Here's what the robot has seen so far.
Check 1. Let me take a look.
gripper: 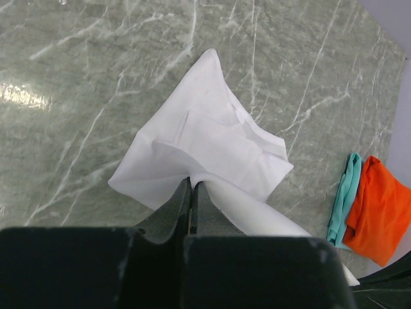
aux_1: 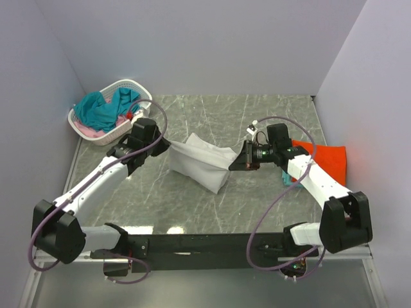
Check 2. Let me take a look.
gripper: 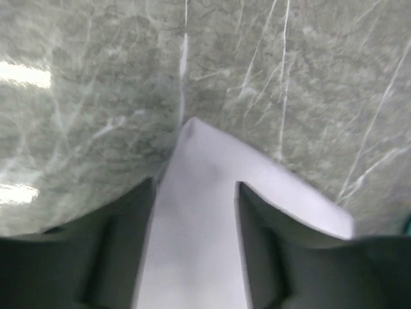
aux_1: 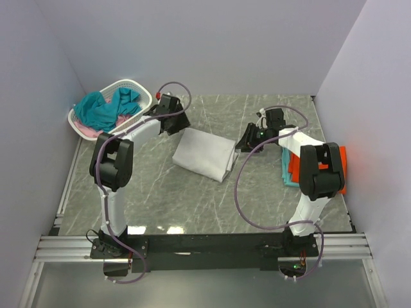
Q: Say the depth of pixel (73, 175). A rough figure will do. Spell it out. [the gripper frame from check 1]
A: Ten inches
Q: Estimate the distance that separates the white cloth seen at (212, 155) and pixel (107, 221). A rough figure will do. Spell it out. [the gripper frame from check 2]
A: Six inches
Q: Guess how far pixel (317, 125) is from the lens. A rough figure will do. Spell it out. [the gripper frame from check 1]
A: Nineteen inches
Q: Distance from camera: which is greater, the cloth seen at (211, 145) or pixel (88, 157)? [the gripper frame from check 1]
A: The cloth seen at (211, 145)
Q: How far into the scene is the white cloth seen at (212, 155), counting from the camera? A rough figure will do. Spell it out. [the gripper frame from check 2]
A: Nine inches
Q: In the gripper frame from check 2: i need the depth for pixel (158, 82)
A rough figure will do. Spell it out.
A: Seven inches
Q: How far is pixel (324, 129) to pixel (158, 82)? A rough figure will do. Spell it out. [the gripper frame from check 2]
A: Eight inches
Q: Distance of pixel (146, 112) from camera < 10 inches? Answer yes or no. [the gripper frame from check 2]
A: Yes
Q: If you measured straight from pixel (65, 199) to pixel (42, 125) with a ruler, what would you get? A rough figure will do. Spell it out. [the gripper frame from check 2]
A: Two inches
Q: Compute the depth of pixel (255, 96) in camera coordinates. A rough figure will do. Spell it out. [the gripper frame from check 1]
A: Sixteen inches
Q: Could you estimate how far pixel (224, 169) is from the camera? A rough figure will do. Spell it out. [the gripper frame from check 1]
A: Fourteen inches
